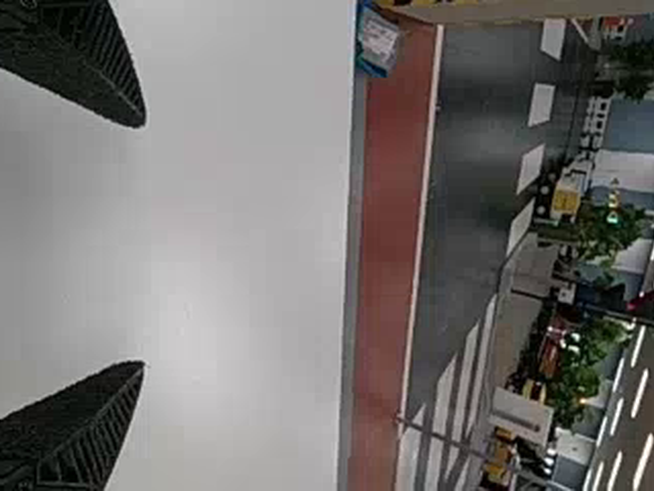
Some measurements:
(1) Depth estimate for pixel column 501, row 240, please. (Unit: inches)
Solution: About 230.8 in.
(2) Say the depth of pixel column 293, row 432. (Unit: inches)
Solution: About 18.1 in.
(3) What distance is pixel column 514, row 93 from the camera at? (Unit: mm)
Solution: About 4812 mm.
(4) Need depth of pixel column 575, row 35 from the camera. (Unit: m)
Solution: About 8.118 m.
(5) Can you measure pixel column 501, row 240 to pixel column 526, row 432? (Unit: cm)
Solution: About 337.5 cm.
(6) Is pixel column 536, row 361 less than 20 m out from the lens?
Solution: Yes.
